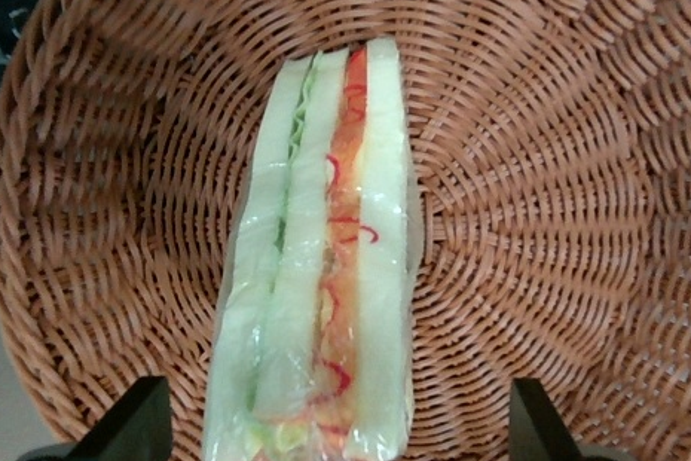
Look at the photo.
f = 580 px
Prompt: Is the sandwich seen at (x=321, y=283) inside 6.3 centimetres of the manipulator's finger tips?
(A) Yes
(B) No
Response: A

